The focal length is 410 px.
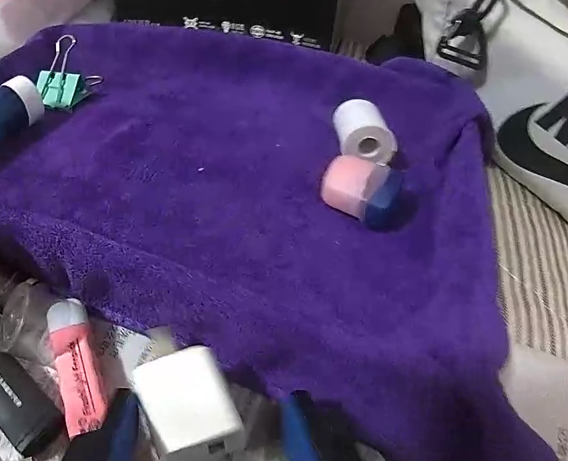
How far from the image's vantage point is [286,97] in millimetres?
264

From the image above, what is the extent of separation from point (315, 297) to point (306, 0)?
0.265 meters

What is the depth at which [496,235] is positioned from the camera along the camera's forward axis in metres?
0.212

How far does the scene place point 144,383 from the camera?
0.342 ft

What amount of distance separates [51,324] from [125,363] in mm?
32

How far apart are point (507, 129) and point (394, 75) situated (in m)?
0.081

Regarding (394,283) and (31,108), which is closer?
(394,283)

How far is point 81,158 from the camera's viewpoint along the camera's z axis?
0.205m

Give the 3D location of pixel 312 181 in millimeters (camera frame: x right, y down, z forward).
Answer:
(15, -25, 208)

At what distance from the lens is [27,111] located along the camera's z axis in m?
0.210

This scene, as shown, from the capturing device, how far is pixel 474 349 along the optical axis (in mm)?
112

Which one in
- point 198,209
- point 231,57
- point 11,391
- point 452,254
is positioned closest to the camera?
point 11,391

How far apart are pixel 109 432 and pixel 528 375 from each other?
0.163 m

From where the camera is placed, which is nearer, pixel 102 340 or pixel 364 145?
pixel 102 340

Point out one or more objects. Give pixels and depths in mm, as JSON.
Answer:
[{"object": "green binder clip", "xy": [64, 86], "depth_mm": 239}, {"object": "purple towel", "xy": [204, 189], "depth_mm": 195}, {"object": "white roll", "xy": [364, 126], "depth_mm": 206}, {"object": "white charger block", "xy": [187, 406], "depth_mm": 101}, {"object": "pink tube", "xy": [77, 369], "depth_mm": 117}]

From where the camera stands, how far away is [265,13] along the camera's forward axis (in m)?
0.322

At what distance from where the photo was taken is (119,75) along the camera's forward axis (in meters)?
0.277

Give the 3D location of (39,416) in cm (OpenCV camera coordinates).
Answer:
(-7.6, 5.7, 10.3)
